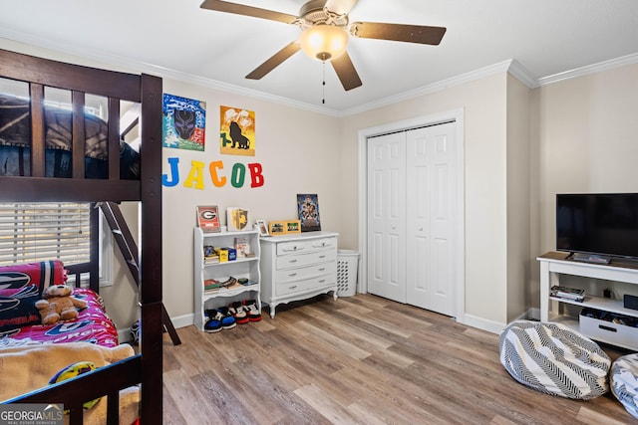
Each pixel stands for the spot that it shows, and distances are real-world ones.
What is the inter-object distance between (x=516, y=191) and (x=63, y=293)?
3794 millimetres

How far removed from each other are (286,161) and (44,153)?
294 centimetres

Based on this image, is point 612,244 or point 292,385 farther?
point 612,244

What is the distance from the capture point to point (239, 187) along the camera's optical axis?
3.46 m

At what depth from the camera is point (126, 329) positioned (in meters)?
2.79

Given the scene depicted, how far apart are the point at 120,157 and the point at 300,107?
10.1 ft

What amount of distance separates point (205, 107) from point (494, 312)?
3.41 metres

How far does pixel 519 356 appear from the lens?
2178 mm

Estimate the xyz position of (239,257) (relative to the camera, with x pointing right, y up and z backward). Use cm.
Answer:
(-83, -47, -332)

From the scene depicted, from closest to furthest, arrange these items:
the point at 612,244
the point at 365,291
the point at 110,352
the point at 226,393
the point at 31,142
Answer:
the point at 31,142, the point at 110,352, the point at 226,393, the point at 612,244, the point at 365,291

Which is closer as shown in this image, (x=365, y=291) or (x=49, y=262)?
(x=49, y=262)

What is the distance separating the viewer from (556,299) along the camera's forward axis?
8.94 feet

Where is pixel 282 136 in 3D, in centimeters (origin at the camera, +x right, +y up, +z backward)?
(-44, 91, -383)

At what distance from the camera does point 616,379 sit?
1944 mm

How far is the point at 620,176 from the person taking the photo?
2791 millimetres

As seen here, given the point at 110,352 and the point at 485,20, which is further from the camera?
the point at 485,20

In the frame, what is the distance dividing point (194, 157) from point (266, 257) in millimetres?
1243

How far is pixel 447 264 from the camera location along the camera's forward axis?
334 cm

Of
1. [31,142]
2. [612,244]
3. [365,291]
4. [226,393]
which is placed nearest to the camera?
[31,142]

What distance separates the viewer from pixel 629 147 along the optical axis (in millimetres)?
2750

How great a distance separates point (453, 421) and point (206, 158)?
2924 millimetres

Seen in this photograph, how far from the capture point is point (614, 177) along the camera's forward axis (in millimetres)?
2820

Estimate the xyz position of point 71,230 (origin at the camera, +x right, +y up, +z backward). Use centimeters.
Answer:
(-200, -14, -256)
